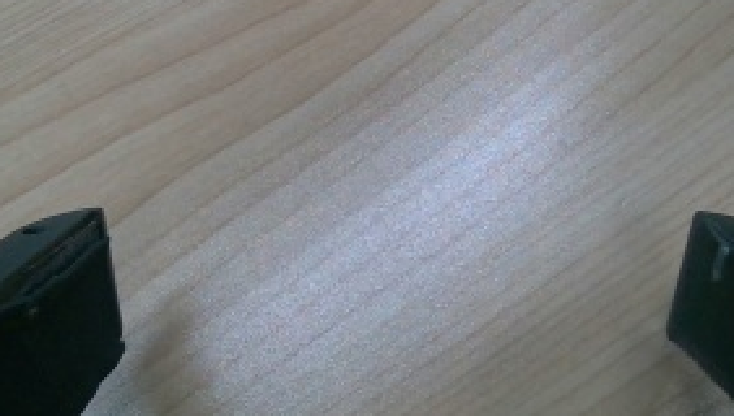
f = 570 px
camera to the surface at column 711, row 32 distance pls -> approx. 132 mm
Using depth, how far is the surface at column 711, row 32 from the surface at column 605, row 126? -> approx. 37 mm
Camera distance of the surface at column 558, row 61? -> approx. 130 mm
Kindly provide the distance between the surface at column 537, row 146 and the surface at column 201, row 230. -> approx. 73 mm
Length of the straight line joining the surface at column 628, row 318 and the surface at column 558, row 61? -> approx. 59 mm
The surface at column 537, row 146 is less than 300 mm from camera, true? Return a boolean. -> true
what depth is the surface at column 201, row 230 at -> approx. 116 mm
